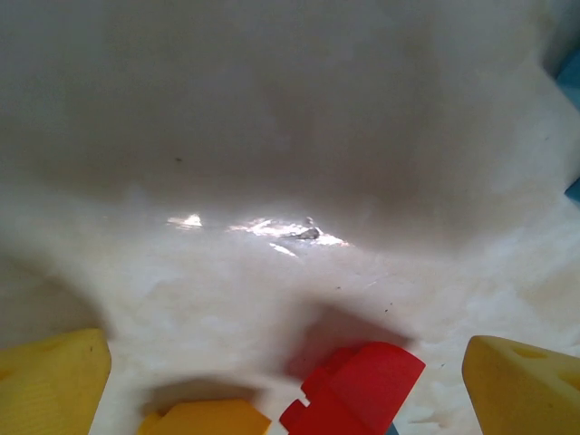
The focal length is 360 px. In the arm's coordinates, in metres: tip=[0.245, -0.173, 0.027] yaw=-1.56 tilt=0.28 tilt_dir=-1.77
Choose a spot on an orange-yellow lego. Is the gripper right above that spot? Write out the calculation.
Orange-yellow lego: pixel (204, 419)
Spot straight below the gripper: (272, 309)
Offset right in the image ≈ -0.024 m
Offset up in the image ≈ -0.036 m
Image right, in the arm's axes = (cos(yaw), sin(yaw)) = (cos(-1.56), sin(-1.56)) = (0.011, -1.000)
Image up, in the arm's axes = (-sin(yaw), cos(yaw)) = (1.000, 0.011)
Move = offset right × image right + offset up × image up = -0.024 × (0.011, -1.000) + (-0.036) × (1.000, 0.011) = (-0.036, 0.024) m
Target = tip + move = (0.245, -0.173) + (-0.036, 0.024) = (0.209, -0.149) m
Length of the move = √((-0.036)² + 0.024²) = 0.043 m
Lined up (within 0.02 m)? 0.043 ≥ 0.02, so no
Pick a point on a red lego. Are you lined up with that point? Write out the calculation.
Red lego: pixel (355, 391)
Spot straight below the gripper: (272, 309)
Offset right in the image ≈ 0.019 m
Offset up in the image ≈ -0.016 m
Image right, in the arm's axes = (cos(yaw), sin(yaw)) = (cos(-1.56), sin(-1.56)) = (0.011, -1.000)
Image up, in the arm's axes = (-sin(yaw), cos(yaw)) = (1.000, 0.011)
Move = offset right × image right + offset up × image up = 0.019 × (0.011, -1.000) + (-0.016) × (1.000, 0.011) = (-0.016, -0.019) m
Target = tip + move = (0.245, -0.173) + (-0.016, -0.019) = (0.229, -0.192) m
Length of the move = √((-0.016)² + (-0.019)²) = 0.025 m
Lined up (within 0.02 m)? 0.025 ≥ 0.02, so no
